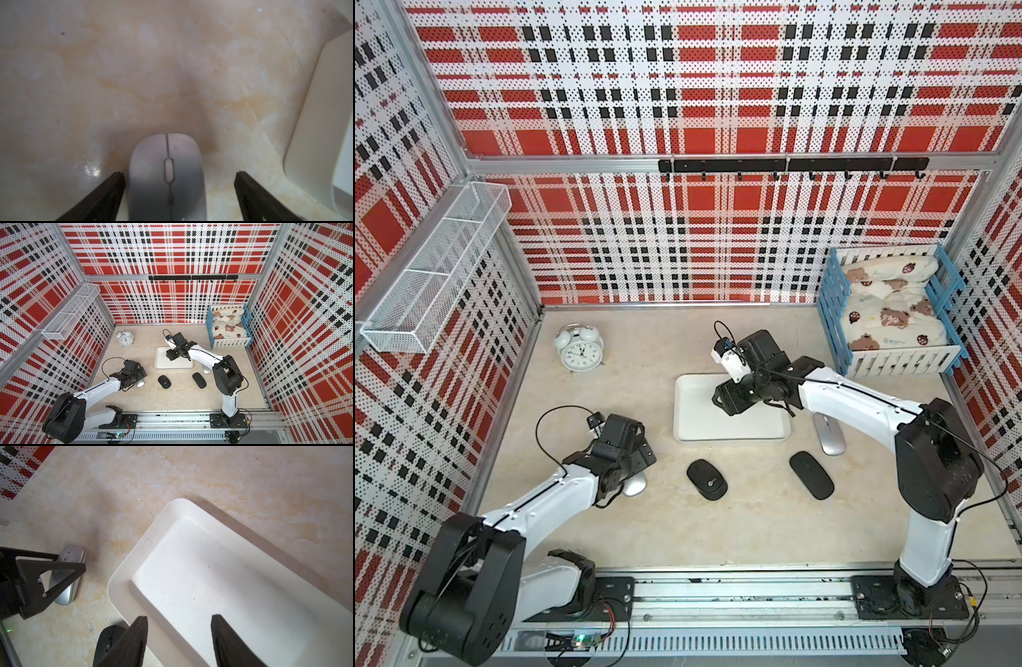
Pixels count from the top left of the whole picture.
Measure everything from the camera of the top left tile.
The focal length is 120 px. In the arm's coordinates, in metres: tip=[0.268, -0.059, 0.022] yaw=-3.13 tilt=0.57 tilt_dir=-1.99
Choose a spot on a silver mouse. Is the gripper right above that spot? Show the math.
Silver mouse: pixel (166, 172)
Spot straight below the gripper: (177, 179)
Error right in the image ≈ -0.010 m
Error up in the image ≈ 0.008 m
Image right, in the arm's axes = (cos(yaw), sin(yaw)) = (cos(-3.13), sin(-3.13)) = (-1.000, -0.012)
Image up, in the arm's axes = (-sin(yaw), cos(yaw)) = (0.012, -1.000)
Move = error right × image right + error up × image up = -0.010 × (-1.000, -0.012) + 0.008 × (0.012, -1.000) = (0.010, -0.008) m
Goal = tip + move = (0.268, -0.059) + (0.010, -0.008) = (0.278, -0.067) m
Length of the move = √(0.010² + (-0.008)²) = 0.013 m
Lined up (within 0.02 m)? 0.013 < 0.02, so yes
